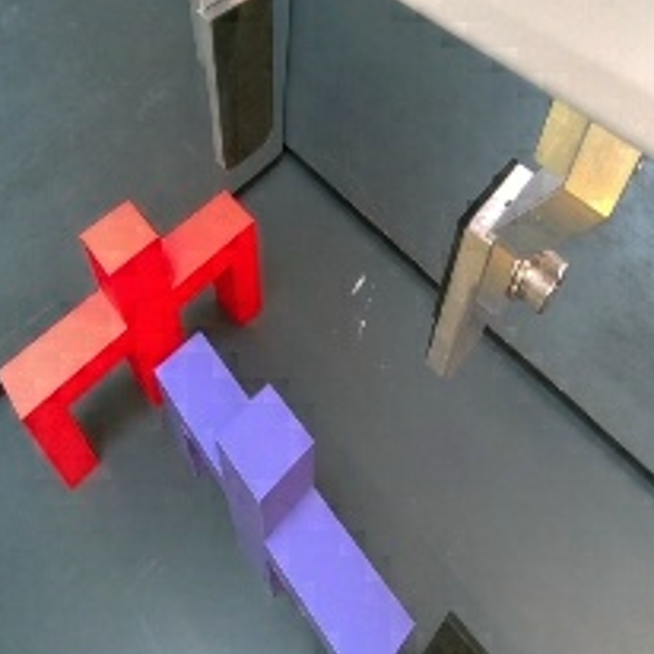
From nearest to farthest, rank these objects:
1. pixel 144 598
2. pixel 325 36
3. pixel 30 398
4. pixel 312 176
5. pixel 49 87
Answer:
pixel 30 398 → pixel 144 598 → pixel 49 87 → pixel 325 36 → pixel 312 176

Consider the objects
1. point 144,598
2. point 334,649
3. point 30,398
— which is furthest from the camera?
point 144,598

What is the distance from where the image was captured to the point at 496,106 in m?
0.312

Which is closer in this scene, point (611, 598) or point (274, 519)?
point (274, 519)

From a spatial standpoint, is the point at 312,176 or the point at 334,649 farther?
the point at 312,176

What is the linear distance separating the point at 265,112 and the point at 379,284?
9.76 inches

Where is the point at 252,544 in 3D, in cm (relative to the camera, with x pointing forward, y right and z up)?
(24.9, -3.8, -8.2)

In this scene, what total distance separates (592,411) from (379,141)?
203 millimetres

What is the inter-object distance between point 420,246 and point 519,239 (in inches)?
10.77

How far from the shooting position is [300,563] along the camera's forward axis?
21.6cm

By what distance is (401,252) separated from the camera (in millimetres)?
395

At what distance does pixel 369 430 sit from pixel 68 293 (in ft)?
0.730

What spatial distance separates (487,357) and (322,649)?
0.602 feet

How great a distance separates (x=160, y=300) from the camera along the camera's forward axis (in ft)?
0.921

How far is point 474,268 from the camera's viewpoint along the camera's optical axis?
0.376 ft

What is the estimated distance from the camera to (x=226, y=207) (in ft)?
1.040

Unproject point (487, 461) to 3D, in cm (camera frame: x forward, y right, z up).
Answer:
(31.5, 10.0, -6.4)

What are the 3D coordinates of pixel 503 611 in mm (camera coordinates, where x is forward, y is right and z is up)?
(275, 97, -117)

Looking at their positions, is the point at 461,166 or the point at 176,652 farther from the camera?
the point at 461,166

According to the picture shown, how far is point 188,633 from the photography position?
263 mm

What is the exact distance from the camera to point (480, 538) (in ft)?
0.962

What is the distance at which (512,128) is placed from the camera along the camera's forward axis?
311mm

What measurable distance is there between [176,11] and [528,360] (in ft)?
1.063
